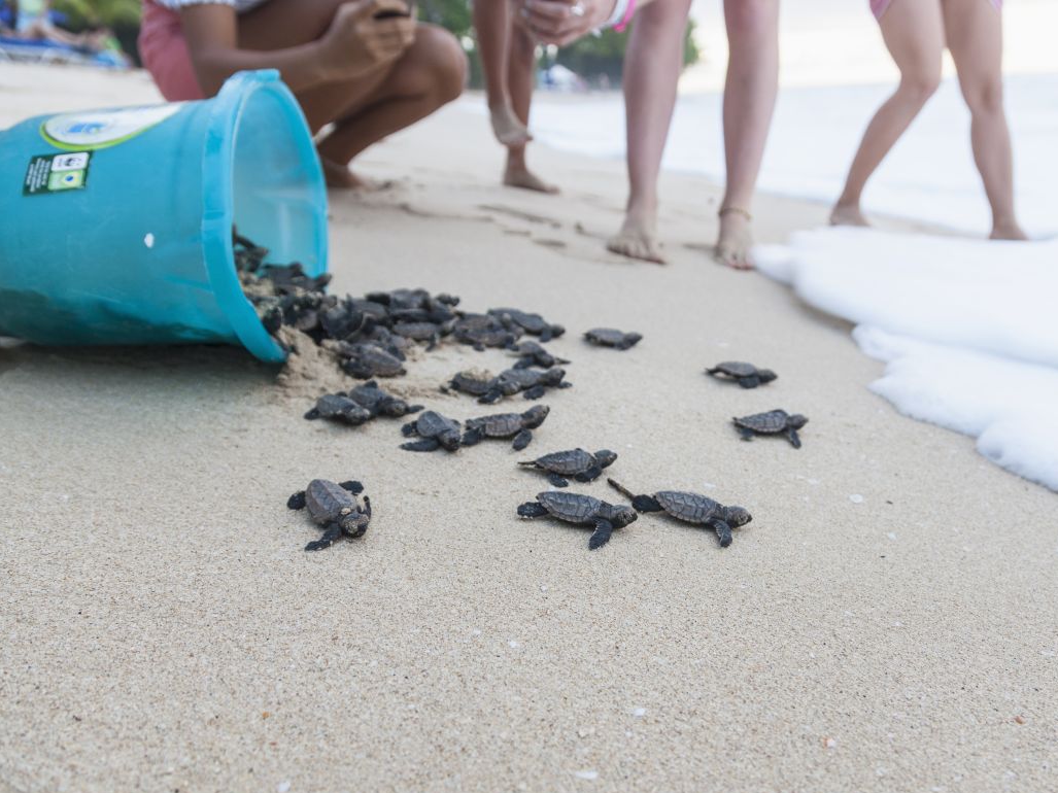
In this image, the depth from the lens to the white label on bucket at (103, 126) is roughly 87.0 centimetres.
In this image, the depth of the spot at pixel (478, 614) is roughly 63.0 centimetres.
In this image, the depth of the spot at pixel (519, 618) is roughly 63.0 centimetres.
